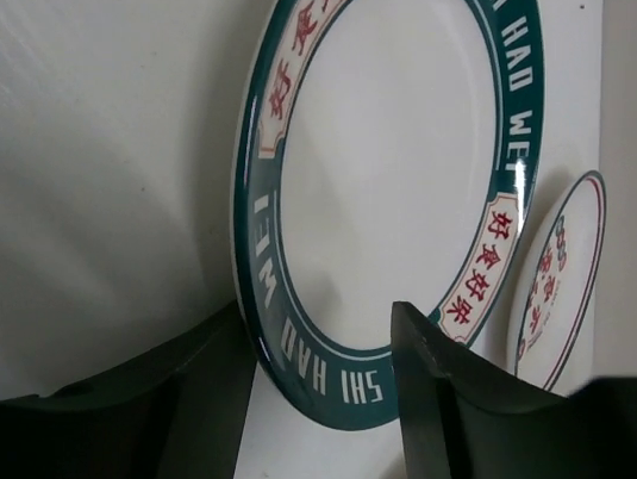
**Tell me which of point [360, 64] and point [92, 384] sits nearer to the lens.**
point [92, 384]

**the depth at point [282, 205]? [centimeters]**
15.1

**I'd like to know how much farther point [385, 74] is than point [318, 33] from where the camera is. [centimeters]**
3.7

